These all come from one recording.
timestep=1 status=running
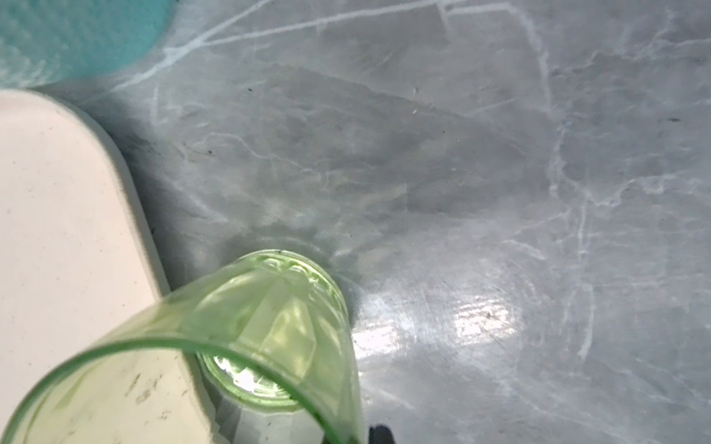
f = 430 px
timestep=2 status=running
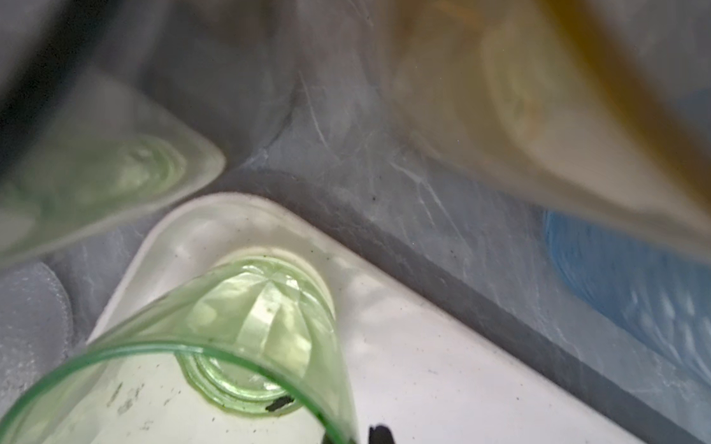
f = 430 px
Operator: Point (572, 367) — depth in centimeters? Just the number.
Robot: 17.2
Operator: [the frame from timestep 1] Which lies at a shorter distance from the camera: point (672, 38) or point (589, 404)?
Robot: point (672, 38)
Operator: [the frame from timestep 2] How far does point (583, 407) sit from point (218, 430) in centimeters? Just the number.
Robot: 13.4
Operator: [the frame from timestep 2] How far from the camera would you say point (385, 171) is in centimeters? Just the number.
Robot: 16.0
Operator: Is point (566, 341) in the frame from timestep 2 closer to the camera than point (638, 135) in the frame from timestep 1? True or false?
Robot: False.
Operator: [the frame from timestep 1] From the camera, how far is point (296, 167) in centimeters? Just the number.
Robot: 14.9
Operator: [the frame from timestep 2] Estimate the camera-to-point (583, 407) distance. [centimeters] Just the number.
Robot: 16.6
